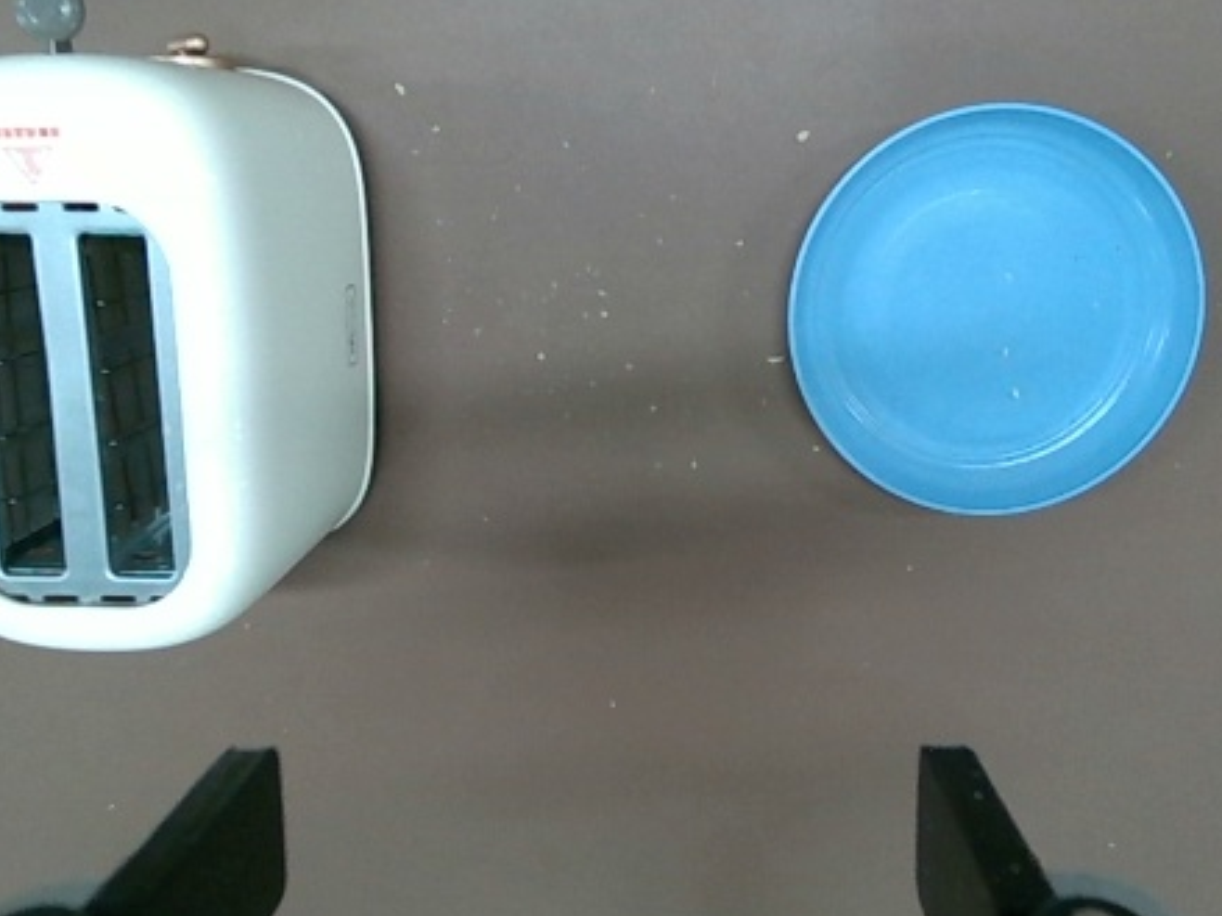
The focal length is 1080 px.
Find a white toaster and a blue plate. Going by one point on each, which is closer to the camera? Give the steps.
White toaster: at (126, 265), depth ≈ 40.9 cm
Blue plate: at (1000, 282), depth ≈ 52.9 cm
Depths: 40.9 < 52.9
Answer: white toaster
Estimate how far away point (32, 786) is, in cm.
59.9
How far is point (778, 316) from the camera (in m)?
0.540
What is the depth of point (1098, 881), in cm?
59.5
